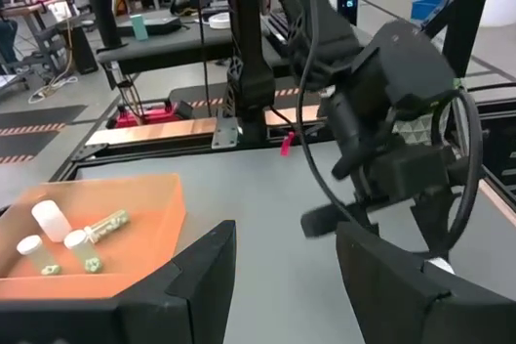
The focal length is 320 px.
how much further does the gripper need to advance to be level with the small vial at [75, 242]
(in meters) Tell me briefly.
0.248 meters from the fingertips.
How far across, left or right, is the small vial at [75, 242] from the jaws, in meters? Answer in a sentence.
It's 0.243 meters left.
Can you see if the orange bin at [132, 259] is left of the fingertips?
yes
Forward distance along the gripper's pointing direction, fingertips to the orange bin, in meters? Tell me briefly.
Close to 0.277 meters.
